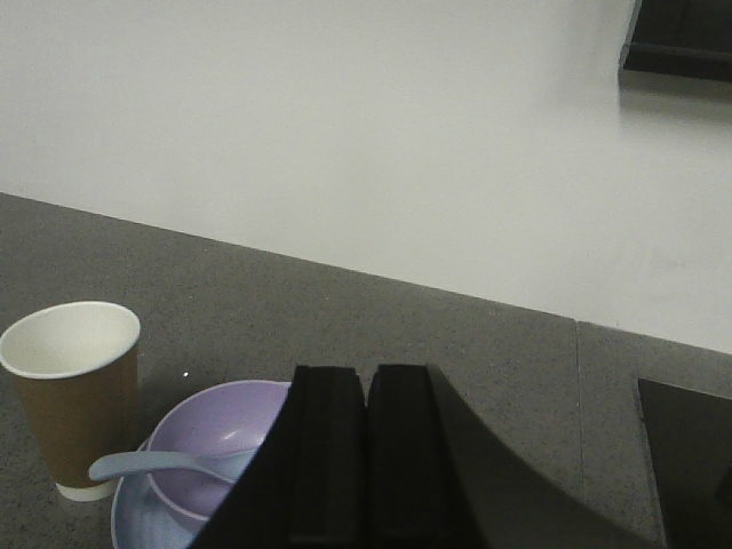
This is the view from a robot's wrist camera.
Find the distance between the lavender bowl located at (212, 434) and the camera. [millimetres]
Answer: 457 millimetres
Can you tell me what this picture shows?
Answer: A dark gripper reaches over a speckled grey countertop with a brown paper cup beside a lavender bowl that holds a pale blue spoon and sits on a pale blue plate, with a white wall behind.
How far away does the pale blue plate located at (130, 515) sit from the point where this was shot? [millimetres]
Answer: 398 millimetres
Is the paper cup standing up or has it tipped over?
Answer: The paper cup is standing upright.
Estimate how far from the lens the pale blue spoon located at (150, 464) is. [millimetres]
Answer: 374 millimetres
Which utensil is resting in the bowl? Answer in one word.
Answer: Spoon
